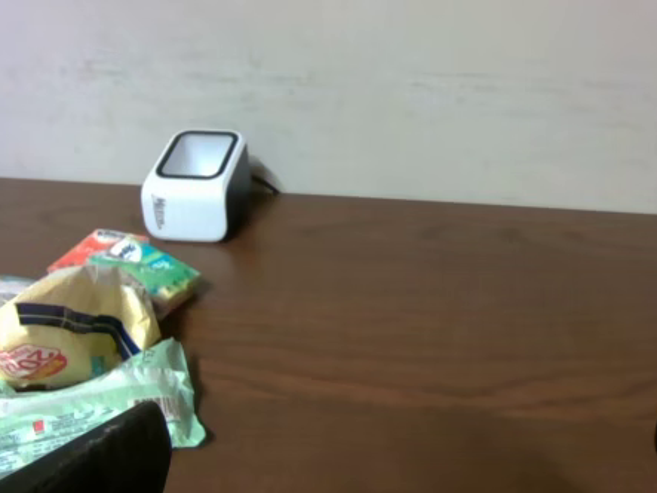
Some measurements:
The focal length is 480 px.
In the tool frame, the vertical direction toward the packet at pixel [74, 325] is down.
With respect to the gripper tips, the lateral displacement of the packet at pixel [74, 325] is 202 millimetres to the left.
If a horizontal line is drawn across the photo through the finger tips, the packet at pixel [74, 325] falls above it.
